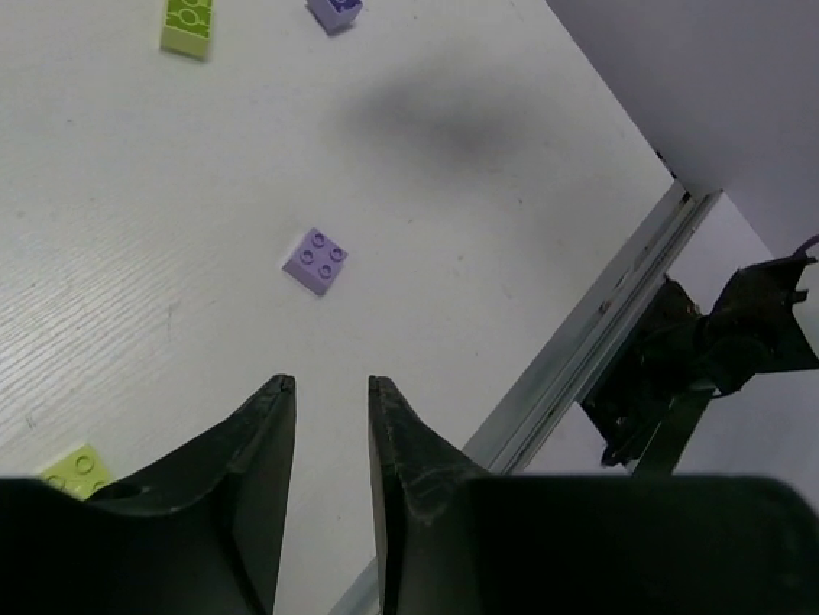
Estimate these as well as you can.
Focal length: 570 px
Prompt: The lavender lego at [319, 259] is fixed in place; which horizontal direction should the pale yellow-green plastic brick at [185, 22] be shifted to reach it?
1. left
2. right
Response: 2.

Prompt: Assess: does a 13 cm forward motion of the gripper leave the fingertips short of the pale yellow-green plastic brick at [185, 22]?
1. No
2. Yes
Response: 2.

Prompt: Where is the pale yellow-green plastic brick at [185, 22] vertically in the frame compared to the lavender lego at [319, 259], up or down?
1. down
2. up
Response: 2.

